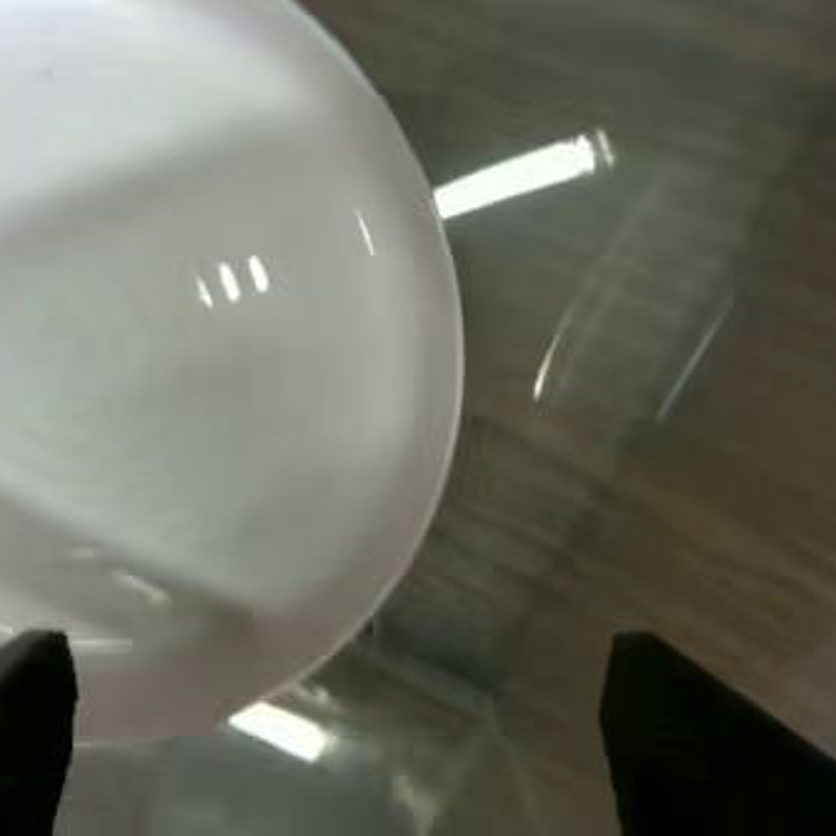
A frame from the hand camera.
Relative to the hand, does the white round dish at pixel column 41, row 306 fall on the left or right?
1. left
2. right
1
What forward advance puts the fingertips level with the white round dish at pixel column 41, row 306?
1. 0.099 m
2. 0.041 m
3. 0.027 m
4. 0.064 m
1
